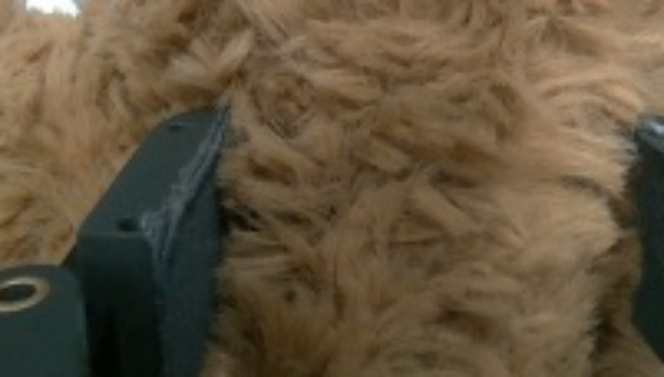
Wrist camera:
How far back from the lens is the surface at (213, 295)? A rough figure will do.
Approximately 9 cm.
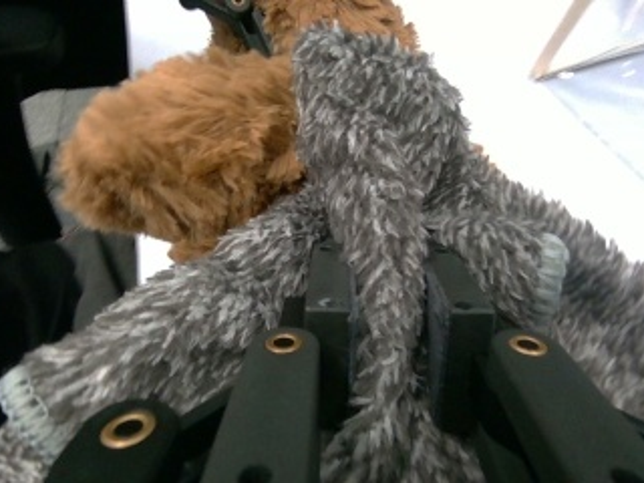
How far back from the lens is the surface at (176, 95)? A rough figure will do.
Approximately 15 cm.
